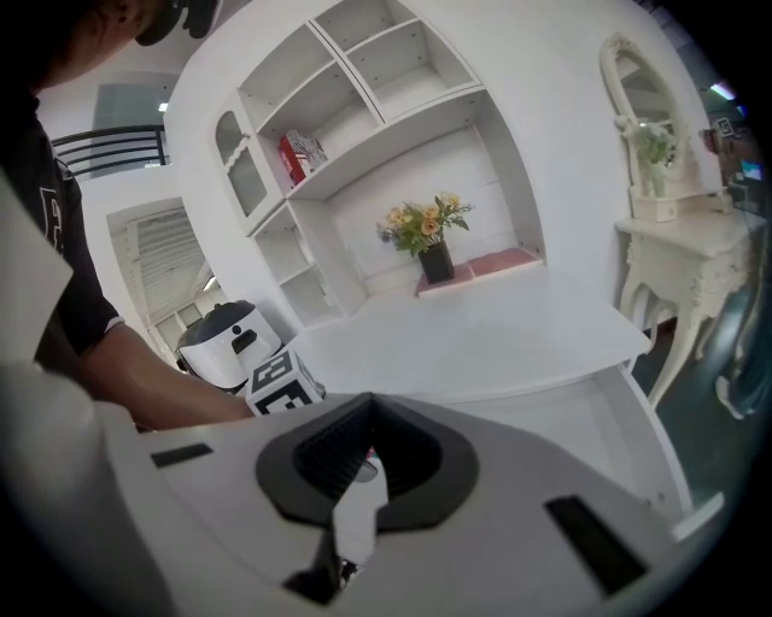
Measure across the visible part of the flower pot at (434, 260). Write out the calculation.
Actual span ≈ 9.9 cm
Edges: (422, 268), (450, 258)
Span in the image = √((450 − 422)² + (268 − 258)²) = 30 px
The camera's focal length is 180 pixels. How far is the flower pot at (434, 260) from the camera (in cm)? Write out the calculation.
Distance = focal length × actual span ÷ span in the image = 180 × 9.9 ÷ 30 = 59.4 cm
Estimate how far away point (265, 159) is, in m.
0.481
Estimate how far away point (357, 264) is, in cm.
85.6
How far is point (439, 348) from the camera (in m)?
0.357
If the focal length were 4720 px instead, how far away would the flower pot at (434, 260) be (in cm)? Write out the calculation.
Distance = focal length × actual span ÷ span in the image = 4720 × 9.9 ÷ 30 = 1557.6 cm
